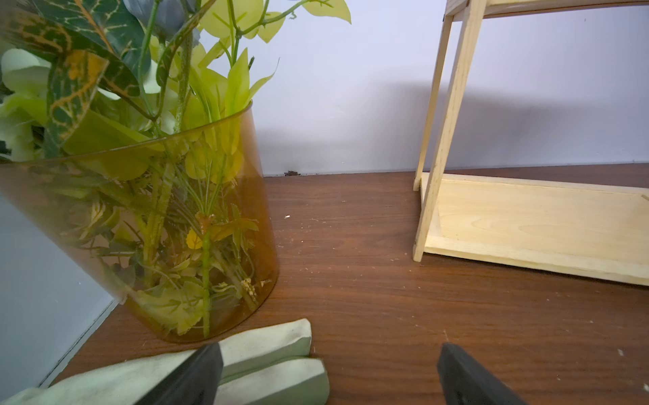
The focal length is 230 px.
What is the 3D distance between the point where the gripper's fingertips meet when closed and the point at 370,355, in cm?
11.6

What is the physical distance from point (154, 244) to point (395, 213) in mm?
286

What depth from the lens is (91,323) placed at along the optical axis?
23.9 cm

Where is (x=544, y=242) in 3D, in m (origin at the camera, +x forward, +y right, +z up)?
(0.245, 0.237, -0.026)

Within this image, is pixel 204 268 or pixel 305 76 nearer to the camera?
pixel 204 268

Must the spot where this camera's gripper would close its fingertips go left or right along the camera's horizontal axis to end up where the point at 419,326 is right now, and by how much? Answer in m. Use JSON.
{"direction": "right", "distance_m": 0.085}

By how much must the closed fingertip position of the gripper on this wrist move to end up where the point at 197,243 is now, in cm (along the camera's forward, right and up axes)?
(6.9, -9.2, 3.2)

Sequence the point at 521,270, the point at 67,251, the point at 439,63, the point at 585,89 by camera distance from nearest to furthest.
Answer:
the point at 67,251
the point at 521,270
the point at 439,63
the point at 585,89

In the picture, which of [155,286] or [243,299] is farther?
[243,299]

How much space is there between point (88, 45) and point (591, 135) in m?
0.68

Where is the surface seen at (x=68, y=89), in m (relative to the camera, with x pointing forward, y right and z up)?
(0.101, -0.114, 0.053)

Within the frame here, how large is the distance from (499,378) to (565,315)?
9.6cm

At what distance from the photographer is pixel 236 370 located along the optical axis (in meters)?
0.18

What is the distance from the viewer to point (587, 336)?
189mm

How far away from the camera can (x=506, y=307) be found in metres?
0.21

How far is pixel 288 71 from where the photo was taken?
40.8 cm

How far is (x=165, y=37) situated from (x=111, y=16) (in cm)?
2.3

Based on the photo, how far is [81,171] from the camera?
0.384ft

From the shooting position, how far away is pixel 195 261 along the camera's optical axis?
0.556 ft

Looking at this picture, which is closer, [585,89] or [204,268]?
[204,268]

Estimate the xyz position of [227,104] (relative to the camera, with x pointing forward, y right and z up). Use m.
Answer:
(0.172, -0.073, 0.079)

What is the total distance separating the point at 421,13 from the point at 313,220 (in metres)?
0.34

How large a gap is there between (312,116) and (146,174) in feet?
1.20

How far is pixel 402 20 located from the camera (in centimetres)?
35.4

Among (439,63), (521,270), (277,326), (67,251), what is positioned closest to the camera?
(67,251)

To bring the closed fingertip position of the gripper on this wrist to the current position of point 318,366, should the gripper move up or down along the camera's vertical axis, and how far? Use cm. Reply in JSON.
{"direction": "down", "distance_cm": 5.8}

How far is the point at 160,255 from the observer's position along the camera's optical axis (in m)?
0.16
